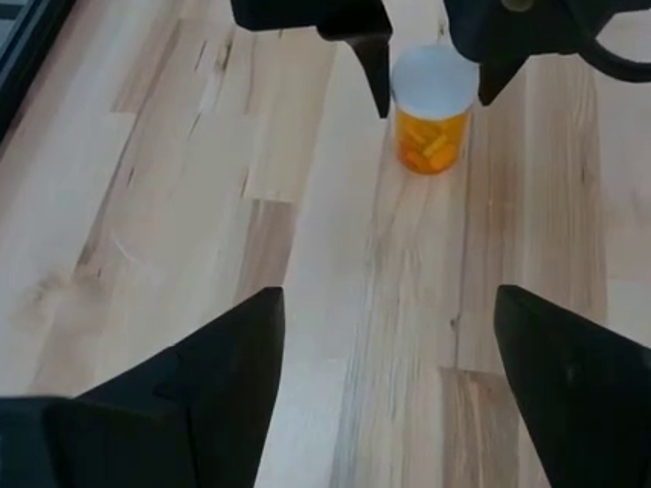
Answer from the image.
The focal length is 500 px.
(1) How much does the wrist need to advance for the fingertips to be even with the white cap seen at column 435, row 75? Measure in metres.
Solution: 0.166 m in the pointing direction.
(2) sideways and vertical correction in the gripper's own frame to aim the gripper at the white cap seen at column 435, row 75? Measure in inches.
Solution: Move the gripper 1.3 in to the right and 1.6 in up.
